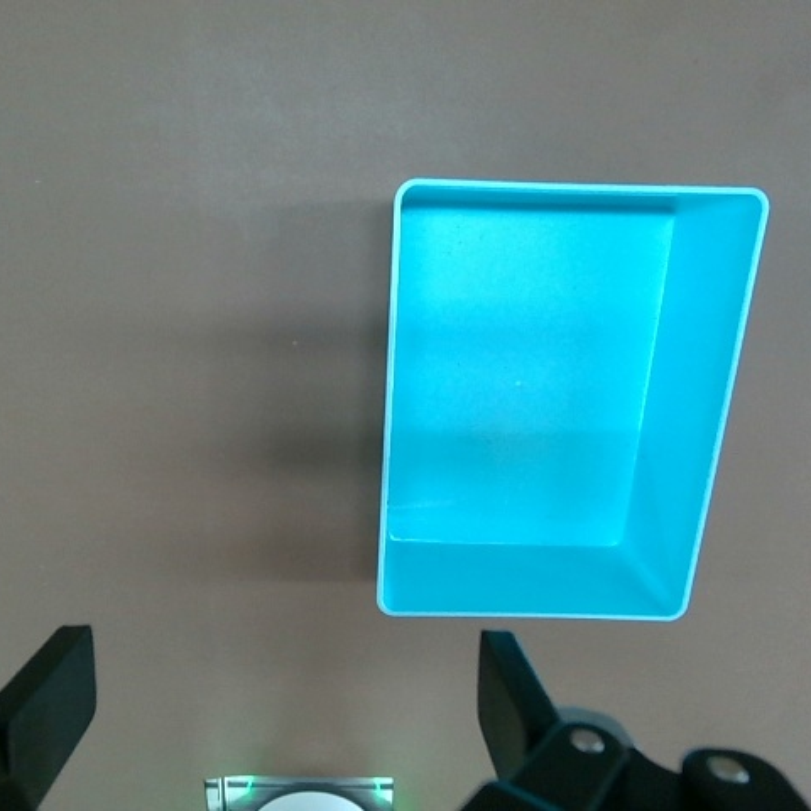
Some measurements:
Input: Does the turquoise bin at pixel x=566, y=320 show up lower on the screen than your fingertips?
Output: no
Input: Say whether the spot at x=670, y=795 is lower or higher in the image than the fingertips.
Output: lower
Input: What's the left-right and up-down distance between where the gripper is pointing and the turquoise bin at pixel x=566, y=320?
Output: 204 millimeters right; 88 millimeters up
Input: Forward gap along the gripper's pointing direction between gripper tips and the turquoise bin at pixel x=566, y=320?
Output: 386 millimeters
